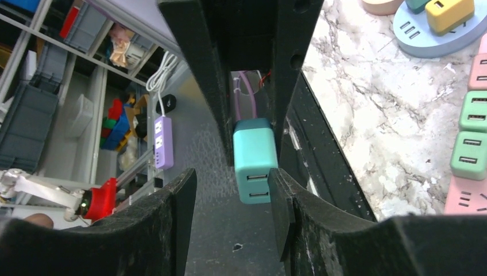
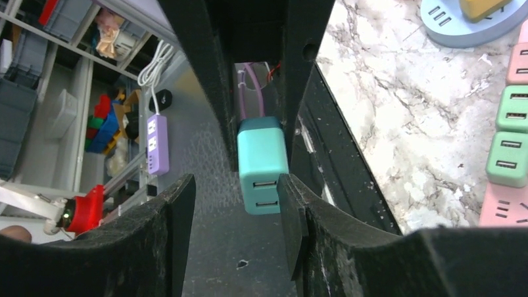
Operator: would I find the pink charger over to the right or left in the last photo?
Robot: right
